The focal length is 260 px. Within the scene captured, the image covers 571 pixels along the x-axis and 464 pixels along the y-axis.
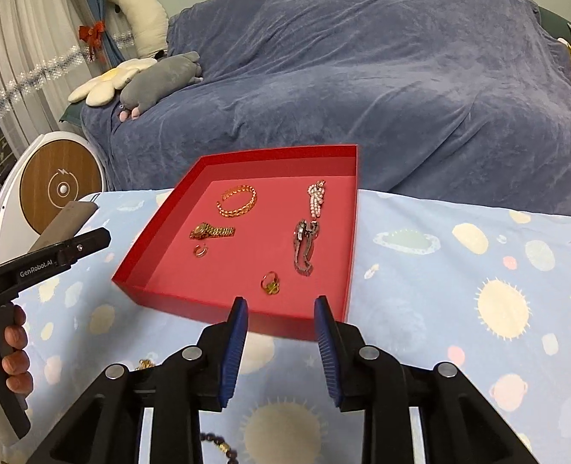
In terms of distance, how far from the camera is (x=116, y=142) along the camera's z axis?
0.959 metres

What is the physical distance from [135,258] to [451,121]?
745 mm

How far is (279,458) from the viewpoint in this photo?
141 millimetres

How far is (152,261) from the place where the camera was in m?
0.299

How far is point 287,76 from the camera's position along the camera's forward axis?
0.815 m

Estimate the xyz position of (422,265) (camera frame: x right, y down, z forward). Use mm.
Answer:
(135, 32, 234)

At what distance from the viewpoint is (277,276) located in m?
0.262

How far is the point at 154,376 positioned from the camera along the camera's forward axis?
0.066m

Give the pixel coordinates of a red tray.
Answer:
(251,260)

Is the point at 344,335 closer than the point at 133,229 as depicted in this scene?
Yes

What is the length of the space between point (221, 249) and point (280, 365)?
15.8 cm

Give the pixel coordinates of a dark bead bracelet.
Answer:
[222,462]

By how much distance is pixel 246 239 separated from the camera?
310mm

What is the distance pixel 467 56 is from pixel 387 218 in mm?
930

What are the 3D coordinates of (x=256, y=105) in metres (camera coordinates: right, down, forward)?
(-0.085, -0.380, 0.728)

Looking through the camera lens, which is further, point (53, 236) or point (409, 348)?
point (53, 236)

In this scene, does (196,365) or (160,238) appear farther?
(160,238)

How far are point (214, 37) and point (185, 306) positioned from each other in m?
1.425

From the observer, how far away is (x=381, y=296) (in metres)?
0.221
